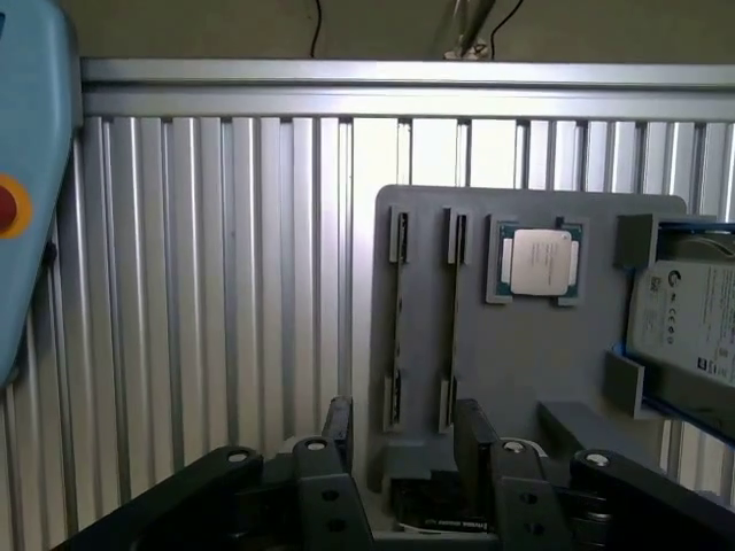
Operator: Please report the distance between the lens and the processor chip seen at [541, 258].
Robot: Around 0.287 m
Operator: If I drew a straight line from the point at [644, 138] to the point at [71, 194], how long would it be?
Robot: Around 0.392 m
Operator: Tell me the distance from the viewpoint to the point at [363, 188].
Robot: Around 0.304 m
